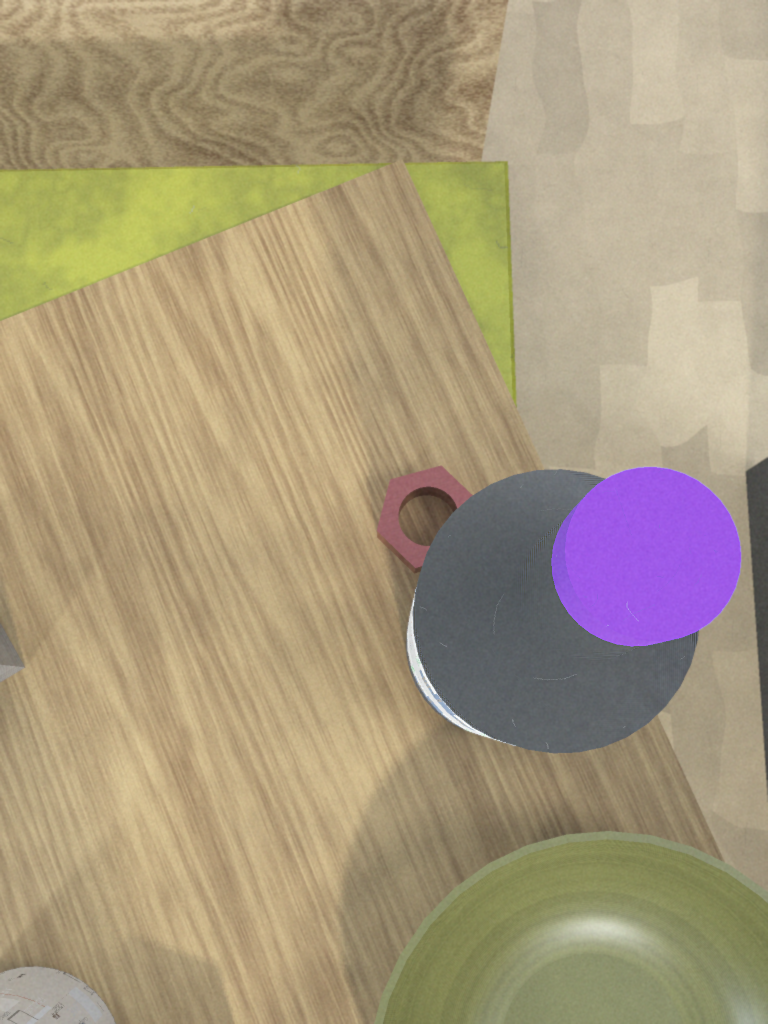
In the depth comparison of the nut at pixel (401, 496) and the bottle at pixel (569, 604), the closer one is the bottle.
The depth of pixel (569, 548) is 20.1 centimeters.
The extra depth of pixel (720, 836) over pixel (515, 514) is 97.1 centimeters.
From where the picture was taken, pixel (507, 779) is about 48.8 centimeters away.
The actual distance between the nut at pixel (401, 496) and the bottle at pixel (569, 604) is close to 27.9 centimeters.
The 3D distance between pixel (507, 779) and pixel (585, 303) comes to 95.4 centimeters.
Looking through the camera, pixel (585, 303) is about 135.7 centimeters away.
